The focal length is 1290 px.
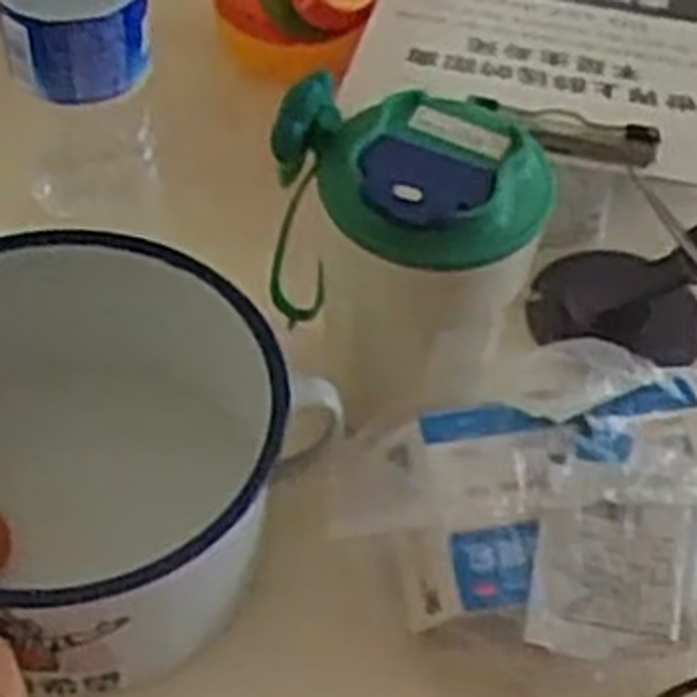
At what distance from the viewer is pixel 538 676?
52.1 cm

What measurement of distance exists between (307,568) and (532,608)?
0.091 meters

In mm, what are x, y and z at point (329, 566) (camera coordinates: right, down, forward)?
(-8, 88, 523)

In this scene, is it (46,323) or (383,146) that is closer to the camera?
(383,146)

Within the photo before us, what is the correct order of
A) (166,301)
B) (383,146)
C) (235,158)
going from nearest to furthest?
1. (383,146)
2. (166,301)
3. (235,158)

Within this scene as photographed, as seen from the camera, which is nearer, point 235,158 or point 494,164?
point 494,164

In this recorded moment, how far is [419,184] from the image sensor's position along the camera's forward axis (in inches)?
18.82

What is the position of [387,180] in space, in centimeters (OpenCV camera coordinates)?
(1.4, -6.2, 47.8)

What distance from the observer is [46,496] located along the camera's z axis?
615 millimetres

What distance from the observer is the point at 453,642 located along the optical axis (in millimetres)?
519

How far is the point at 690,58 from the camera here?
28.32 inches

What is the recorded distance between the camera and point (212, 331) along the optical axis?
566mm

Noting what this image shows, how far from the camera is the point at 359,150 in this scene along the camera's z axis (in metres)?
0.496

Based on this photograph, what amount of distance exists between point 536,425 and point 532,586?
0.217 feet

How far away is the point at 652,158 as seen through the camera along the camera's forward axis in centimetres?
63.3

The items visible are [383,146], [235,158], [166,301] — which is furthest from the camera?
[235,158]

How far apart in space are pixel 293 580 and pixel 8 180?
9.46 inches

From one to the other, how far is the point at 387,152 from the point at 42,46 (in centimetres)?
15.1

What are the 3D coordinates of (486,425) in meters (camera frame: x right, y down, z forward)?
(0.057, 0.032, 0.535)

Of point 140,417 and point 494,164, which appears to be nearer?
point 494,164

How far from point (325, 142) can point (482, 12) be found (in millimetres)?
267

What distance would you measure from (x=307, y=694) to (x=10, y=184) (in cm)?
27.7

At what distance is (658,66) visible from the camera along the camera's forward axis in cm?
70.7
